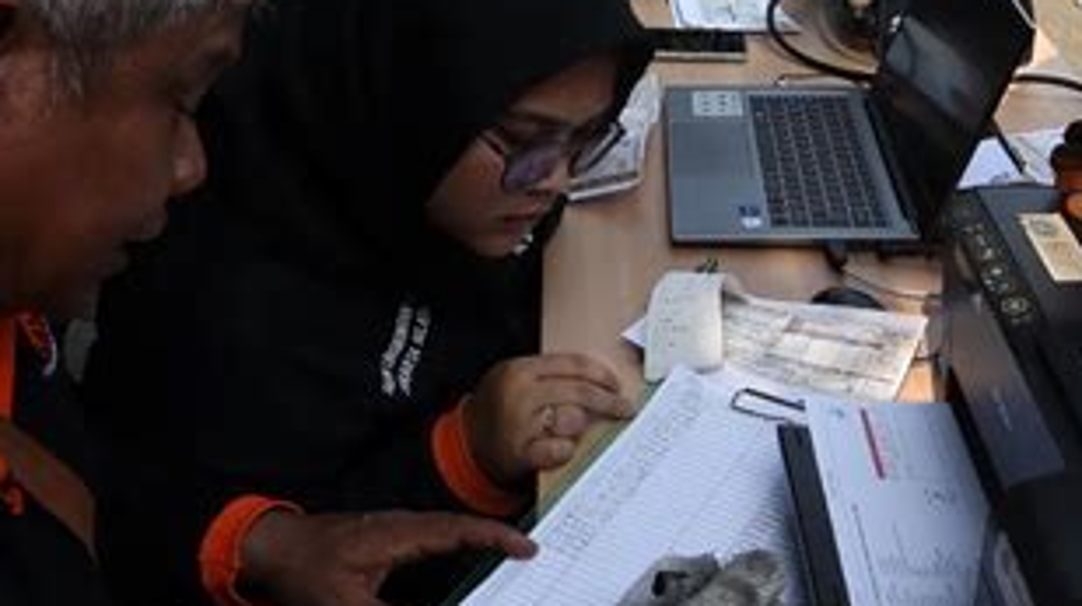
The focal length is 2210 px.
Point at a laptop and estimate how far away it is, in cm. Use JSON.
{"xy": [856, 127], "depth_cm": 201.3}
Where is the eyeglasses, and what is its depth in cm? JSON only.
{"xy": [551, 152], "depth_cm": 167.0}
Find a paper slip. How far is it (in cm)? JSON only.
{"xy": [814, 345], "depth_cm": 164.0}
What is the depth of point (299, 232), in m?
1.620
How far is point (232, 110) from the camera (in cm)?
165.2
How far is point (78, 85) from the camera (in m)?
1.232
